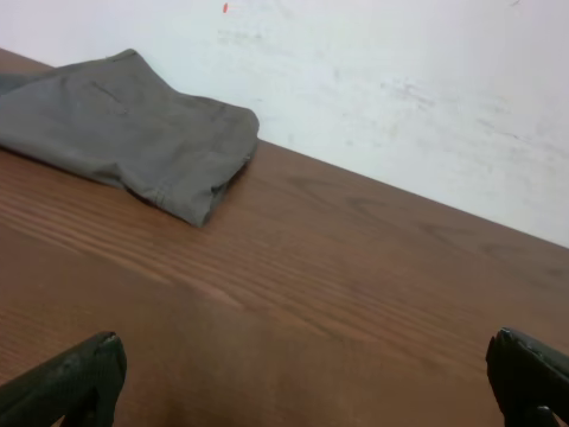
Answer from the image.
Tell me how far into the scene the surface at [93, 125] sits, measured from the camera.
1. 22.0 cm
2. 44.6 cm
2

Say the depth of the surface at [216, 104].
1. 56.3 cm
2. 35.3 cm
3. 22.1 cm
1

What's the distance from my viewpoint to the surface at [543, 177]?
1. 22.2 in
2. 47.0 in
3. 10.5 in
1

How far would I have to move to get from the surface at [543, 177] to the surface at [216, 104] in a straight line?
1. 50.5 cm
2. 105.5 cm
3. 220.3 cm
1

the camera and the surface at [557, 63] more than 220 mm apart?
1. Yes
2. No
1

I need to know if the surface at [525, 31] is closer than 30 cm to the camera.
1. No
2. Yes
1

